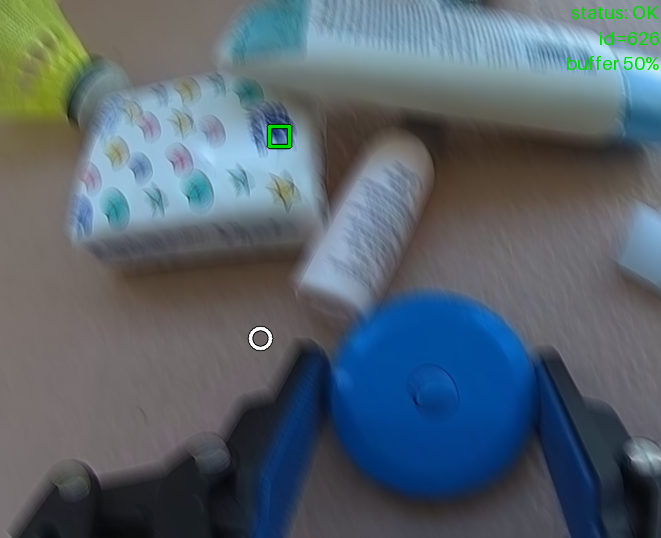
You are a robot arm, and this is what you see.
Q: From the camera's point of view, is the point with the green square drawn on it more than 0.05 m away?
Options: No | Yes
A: Yes
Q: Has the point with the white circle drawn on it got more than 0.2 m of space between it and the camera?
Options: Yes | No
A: No
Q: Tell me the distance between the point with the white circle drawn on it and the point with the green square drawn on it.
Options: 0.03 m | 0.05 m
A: 0.05 m
